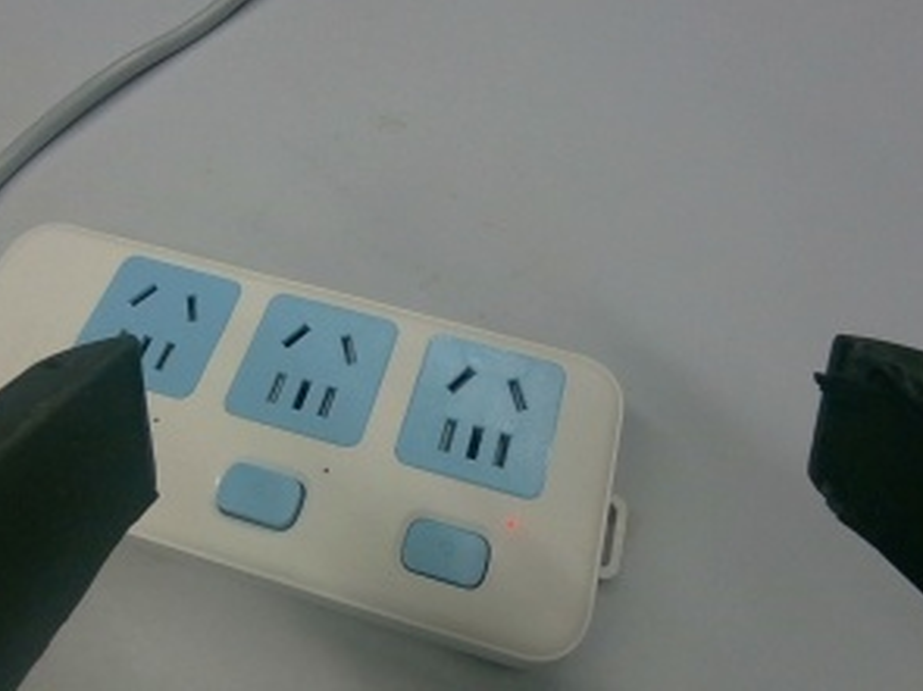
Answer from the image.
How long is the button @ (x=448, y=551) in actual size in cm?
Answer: close to 1.8 cm
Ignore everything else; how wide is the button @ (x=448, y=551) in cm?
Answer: I'd estimate 1.1 cm.
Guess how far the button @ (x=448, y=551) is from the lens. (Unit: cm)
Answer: I'd estimate 14.3 cm.
